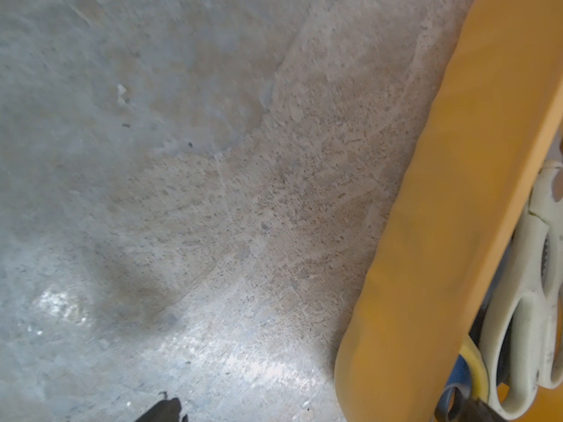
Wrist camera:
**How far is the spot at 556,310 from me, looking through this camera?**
5.3 inches

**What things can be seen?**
A yellow-orange bin, white-handled scissors, a blue and yellow ring-shaped item, and a worn grey surface are in view.

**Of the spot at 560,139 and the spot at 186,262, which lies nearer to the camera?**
the spot at 186,262

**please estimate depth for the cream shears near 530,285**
4.9 inches

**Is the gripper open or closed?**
It looks open.

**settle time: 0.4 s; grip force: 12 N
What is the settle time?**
The settle time is 0.4 s.

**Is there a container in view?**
Yes, there is a container on the right side.

